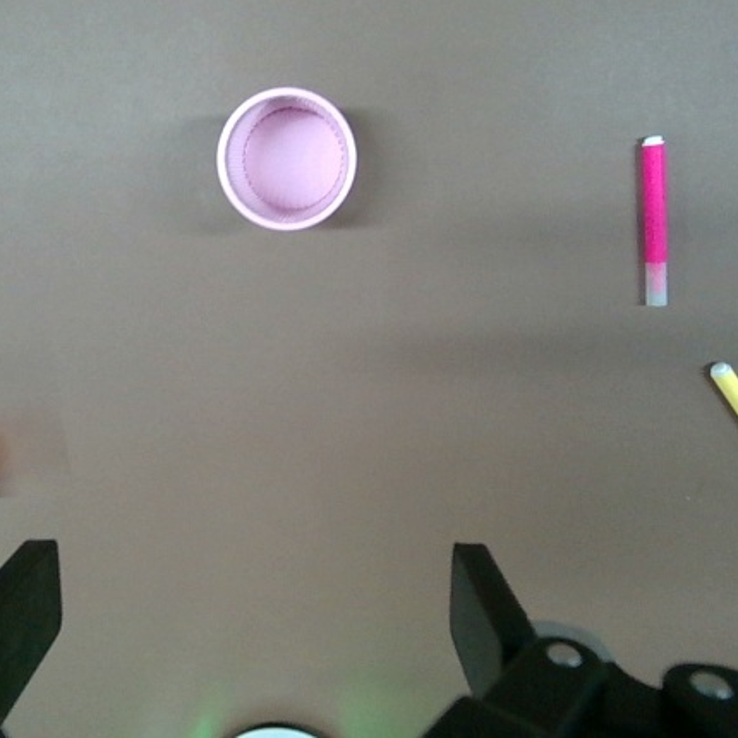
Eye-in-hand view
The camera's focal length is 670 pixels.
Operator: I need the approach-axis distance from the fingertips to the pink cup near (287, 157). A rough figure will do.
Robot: Looks like 37 cm.
